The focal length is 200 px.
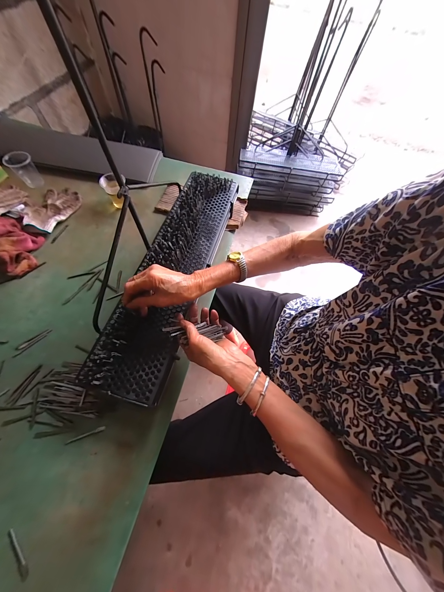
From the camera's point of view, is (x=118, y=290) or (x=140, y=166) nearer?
(x=118, y=290)

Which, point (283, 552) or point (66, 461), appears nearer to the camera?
point (66, 461)

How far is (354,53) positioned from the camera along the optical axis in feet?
3.71

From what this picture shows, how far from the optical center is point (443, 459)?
161 millimetres

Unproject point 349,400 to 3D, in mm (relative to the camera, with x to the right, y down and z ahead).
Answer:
(168, 136, 267)

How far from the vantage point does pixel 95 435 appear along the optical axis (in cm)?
37.2

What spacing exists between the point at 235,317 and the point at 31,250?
1.863 feet

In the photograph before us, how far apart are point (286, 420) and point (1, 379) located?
538 mm

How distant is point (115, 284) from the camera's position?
51.2 centimetres

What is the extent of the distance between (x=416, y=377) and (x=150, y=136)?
1606 mm

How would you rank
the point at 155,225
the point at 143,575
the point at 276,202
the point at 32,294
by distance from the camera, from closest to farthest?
the point at 32,294
the point at 155,225
the point at 143,575
the point at 276,202

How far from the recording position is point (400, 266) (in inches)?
8.58

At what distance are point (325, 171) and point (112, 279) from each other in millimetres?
1425

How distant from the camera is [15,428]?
0.37 m

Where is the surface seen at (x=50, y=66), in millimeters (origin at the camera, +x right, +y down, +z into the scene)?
(-790, -1056, 941)

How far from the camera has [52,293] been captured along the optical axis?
0.49m

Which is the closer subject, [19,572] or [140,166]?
[19,572]

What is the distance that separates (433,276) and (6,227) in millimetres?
859

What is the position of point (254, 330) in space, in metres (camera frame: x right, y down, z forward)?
(0.092, 0.098, 0.576)

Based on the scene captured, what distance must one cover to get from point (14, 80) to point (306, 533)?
7.061ft

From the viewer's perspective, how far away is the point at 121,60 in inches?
32.09

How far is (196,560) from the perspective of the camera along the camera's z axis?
2.319 ft

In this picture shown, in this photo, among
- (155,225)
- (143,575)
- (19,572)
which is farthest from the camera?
(143,575)
